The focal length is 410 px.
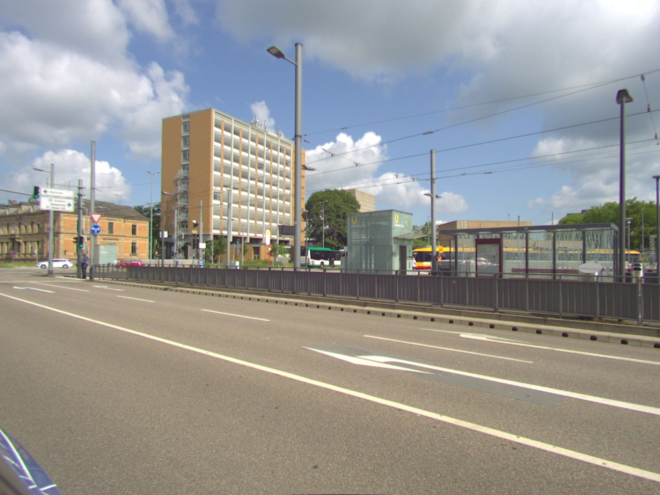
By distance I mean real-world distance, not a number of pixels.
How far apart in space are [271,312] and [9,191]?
25662mm

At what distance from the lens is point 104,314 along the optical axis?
34.3ft

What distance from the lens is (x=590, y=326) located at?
27.5ft

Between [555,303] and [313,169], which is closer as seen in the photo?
[555,303]

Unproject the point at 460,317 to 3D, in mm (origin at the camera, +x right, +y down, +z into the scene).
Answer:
(3178, 1656, 9870)

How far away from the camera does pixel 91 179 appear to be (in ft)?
92.5

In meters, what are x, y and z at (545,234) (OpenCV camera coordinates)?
(10.08, -0.57, 18.95)

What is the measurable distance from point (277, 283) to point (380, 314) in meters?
5.11

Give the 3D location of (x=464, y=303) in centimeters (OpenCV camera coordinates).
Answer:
(341, 137, 1032)

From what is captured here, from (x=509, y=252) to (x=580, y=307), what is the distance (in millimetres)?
11998

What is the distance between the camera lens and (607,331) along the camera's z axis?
319 inches

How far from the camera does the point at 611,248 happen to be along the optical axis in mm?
17133

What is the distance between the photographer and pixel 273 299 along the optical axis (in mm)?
14576

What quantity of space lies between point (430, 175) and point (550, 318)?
1482 centimetres

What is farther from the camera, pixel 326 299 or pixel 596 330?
pixel 326 299

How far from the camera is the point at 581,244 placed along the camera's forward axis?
59.1 feet

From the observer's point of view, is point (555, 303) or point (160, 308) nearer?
point (555, 303)

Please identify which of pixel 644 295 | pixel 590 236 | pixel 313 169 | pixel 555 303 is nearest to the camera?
pixel 644 295

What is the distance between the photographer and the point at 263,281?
1569 cm

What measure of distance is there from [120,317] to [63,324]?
4.31 feet

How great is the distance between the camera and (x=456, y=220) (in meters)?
65.7

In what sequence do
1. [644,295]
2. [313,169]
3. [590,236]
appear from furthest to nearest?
[590,236] → [313,169] → [644,295]

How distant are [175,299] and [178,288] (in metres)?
4.40
